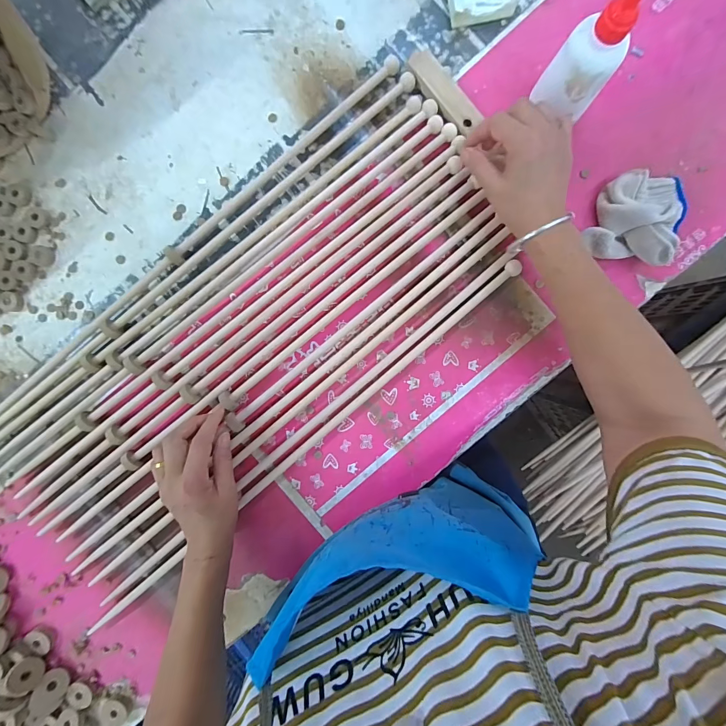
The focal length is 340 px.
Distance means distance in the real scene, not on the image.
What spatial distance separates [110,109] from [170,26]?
124 mm

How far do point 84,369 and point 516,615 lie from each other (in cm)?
51.9

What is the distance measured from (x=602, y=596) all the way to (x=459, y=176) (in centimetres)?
41.9

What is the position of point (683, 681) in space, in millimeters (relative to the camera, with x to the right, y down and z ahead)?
(150, 149, 159)

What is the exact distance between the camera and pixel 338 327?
1.405 ft

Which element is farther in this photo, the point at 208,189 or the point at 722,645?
the point at 208,189

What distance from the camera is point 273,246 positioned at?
42.5cm

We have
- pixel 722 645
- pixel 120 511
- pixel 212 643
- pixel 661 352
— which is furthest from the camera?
pixel 120 511

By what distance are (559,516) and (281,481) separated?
0.51 m

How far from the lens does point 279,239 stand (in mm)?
424

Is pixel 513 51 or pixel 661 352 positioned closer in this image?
pixel 661 352

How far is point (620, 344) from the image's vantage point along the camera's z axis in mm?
307

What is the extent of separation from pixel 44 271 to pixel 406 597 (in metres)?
0.56

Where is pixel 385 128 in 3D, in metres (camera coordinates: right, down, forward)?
(0.027, -0.284, 0.411)

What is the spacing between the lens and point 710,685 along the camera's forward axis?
154mm

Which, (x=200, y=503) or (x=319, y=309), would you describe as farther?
(x=319, y=309)

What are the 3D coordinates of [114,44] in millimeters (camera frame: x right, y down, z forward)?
(-306, -391, 417)

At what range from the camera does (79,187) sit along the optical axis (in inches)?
16.71

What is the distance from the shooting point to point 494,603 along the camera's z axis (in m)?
0.22

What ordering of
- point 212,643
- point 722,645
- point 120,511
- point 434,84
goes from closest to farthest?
point 722,645 < point 212,643 < point 434,84 < point 120,511

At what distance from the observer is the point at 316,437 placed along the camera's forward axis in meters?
0.43

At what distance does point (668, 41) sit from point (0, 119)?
2.599ft

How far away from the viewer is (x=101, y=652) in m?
0.45
